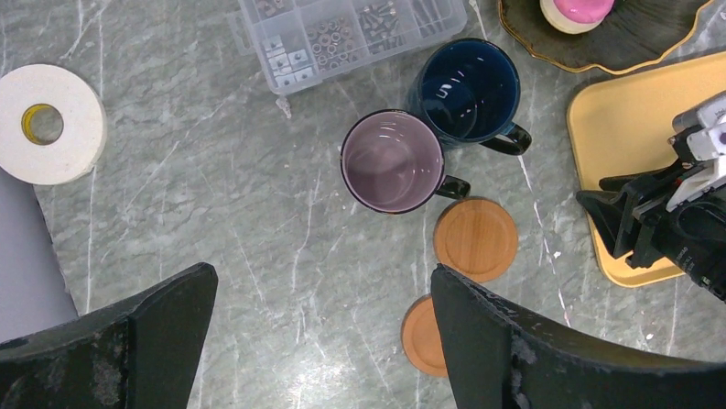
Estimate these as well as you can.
* **closer to fingertips, the mug at [393, 164] vs the yellow tray at [624, 109]:** the mug
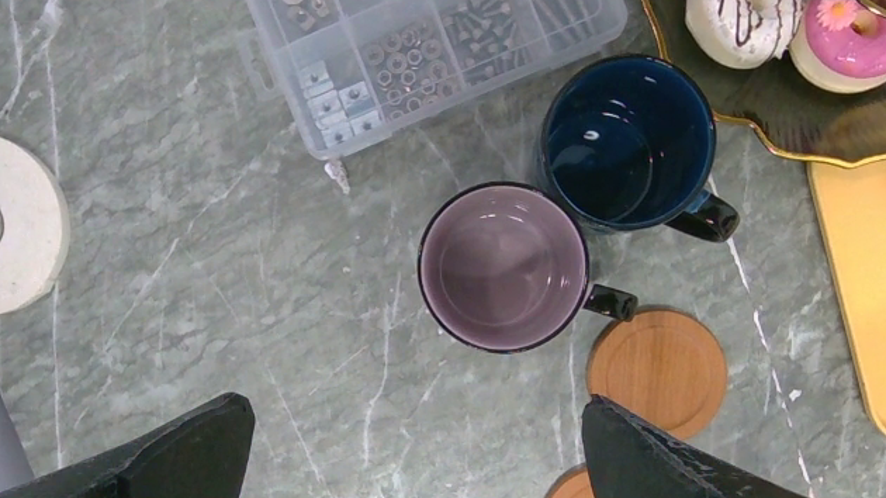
* **closer to fingertips, the pink donut at [854, 47] vs the mauve mug at [502, 251]:** the mauve mug
